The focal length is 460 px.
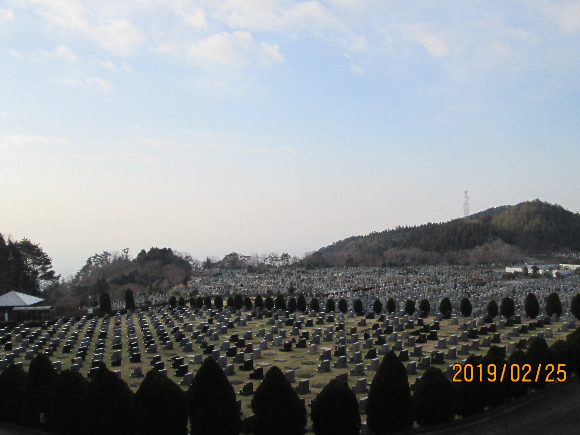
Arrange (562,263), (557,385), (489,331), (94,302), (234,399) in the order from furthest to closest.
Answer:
(562,263) → (94,302) → (489,331) → (557,385) → (234,399)

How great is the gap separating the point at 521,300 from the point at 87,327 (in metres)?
29.8

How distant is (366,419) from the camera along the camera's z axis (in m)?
11.1

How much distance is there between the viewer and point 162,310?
126 ft

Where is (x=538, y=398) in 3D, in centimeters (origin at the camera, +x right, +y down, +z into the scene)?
(662, 481, 1202)

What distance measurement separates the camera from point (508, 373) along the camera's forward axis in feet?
37.0

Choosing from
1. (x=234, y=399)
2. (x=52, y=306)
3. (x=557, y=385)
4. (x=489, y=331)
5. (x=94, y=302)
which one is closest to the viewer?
(x=234, y=399)

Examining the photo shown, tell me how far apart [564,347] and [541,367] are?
5.67 ft

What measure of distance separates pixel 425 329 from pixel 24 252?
1859 inches

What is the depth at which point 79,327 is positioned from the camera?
29879 mm

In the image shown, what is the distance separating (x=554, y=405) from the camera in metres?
11.5

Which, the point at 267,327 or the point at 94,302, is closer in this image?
the point at 267,327

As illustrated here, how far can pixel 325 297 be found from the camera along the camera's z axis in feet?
130

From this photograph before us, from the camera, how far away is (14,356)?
67.2ft

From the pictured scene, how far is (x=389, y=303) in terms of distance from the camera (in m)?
30.2

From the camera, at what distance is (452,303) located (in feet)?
105

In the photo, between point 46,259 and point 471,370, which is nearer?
point 471,370

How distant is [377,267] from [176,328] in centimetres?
5136

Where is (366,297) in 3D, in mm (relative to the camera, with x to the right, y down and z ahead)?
(6211, 6515, 36928)

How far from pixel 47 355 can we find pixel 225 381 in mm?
14784

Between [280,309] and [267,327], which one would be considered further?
[280,309]

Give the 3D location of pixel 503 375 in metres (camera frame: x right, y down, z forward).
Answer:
(5.26, 3.88, 11.14)

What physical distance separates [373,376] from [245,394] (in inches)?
185
